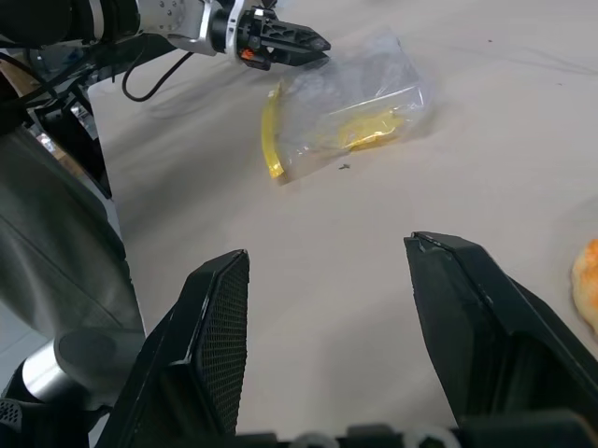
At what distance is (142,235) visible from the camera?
292 mm

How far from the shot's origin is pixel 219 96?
1.471 ft

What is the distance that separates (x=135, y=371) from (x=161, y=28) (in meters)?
0.406

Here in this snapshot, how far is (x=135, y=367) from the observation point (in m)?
0.061

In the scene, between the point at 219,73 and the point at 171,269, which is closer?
the point at 171,269

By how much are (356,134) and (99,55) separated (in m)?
0.269

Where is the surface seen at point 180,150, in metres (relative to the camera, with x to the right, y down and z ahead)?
(-0.116, -0.073, 0.375)

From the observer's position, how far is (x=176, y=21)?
385 mm

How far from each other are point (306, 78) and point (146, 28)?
171mm

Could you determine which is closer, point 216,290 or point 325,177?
point 216,290

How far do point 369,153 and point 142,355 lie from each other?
0.255m

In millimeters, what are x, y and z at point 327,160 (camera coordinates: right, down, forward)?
(26, -51, 298)

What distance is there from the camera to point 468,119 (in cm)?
28.8

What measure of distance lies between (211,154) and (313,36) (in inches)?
7.04

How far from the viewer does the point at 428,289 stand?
0.277 feet

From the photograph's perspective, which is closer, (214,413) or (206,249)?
(214,413)

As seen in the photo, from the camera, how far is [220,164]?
13.11 inches

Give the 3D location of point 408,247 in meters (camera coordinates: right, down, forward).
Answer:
(0.031, 0.007, 0.101)

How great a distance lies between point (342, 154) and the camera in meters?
0.298

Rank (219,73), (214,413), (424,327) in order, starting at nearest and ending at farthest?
(214,413) → (424,327) → (219,73)

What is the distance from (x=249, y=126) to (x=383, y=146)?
0.147 m

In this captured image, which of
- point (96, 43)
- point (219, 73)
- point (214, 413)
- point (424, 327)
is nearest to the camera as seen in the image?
point (214, 413)

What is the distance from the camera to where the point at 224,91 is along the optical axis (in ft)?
1.489
